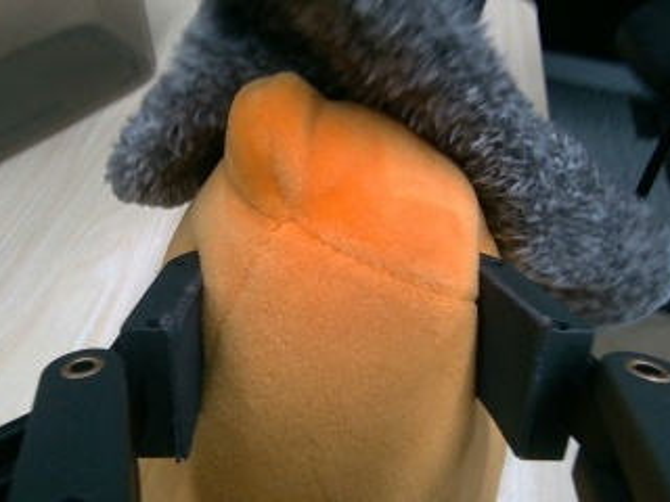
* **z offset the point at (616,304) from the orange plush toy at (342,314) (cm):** 4.7
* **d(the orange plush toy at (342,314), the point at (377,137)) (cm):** 3.4
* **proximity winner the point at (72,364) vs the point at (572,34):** point at (72,364)
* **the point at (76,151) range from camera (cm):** 28.2
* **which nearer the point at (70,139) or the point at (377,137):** point at (377,137)
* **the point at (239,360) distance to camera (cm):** 8.1
